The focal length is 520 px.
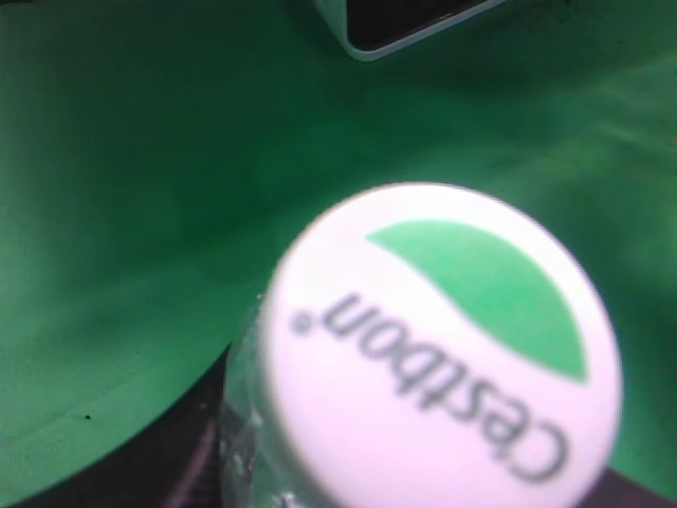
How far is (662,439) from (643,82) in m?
0.28

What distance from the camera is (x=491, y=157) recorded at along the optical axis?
41.7 cm

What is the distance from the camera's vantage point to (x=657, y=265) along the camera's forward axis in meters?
0.38

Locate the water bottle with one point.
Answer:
(444, 350)

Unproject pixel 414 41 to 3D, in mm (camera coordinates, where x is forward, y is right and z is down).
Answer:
(458, 66, -171)

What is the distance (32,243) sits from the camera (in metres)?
0.41

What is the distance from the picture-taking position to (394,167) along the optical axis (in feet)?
1.37

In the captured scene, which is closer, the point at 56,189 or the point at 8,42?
the point at 56,189

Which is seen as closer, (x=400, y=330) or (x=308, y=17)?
(x=400, y=330)

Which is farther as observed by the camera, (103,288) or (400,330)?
(103,288)

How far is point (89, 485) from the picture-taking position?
0.210 feet

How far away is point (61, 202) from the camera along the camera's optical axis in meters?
0.42

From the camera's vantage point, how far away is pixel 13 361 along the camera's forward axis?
37.4 centimetres

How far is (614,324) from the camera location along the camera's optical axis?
0.37 metres

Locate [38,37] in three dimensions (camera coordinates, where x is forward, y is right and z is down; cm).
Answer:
(47.9, -27.4, -18.2)

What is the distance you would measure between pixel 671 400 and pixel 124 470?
383 mm

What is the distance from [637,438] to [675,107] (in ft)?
0.86

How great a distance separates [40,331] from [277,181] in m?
0.20
